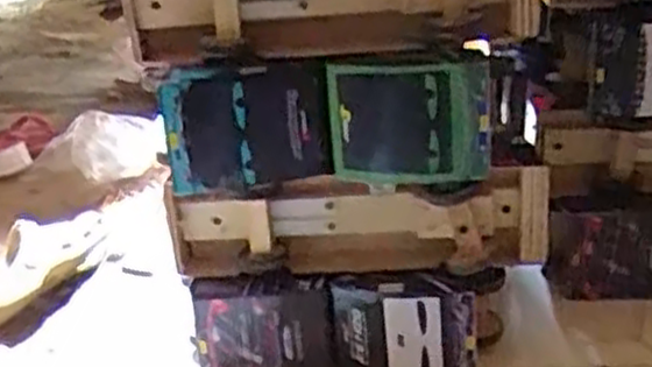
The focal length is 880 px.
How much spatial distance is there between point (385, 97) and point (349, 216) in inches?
5.51

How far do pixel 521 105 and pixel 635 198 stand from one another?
160 mm

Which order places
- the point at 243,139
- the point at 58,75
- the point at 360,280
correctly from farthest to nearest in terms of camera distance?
the point at 58,75 > the point at 360,280 > the point at 243,139

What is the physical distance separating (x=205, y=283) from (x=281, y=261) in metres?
0.07

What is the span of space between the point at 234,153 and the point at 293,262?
150 millimetres

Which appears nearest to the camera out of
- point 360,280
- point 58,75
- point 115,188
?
point 360,280

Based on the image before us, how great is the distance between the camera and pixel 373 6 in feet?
2.53

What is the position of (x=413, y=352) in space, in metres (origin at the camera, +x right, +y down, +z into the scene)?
(0.084, 0.161, 0.831)

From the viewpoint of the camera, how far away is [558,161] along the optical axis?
989 mm

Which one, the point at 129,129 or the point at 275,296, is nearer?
the point at 275,296

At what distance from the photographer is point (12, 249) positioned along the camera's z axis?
125.3cm

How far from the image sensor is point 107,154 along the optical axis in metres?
1.57

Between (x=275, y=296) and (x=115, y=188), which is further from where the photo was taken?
(x=115, y=188)

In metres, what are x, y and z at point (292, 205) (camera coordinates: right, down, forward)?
(-0.031, 0.021, 0.838)

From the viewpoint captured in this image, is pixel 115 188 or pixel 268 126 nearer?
pixel 268 126

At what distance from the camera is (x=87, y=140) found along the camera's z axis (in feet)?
5.21

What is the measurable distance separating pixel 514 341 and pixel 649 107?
28.2cm

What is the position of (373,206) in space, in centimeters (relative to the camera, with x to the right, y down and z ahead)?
(4.5, 2.2, 83.6)

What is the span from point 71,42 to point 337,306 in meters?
2.02

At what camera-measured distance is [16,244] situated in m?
1.25

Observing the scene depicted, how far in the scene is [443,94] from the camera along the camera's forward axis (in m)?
0.74

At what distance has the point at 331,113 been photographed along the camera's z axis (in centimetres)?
77.9

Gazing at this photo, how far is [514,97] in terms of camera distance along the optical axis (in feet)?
3.16
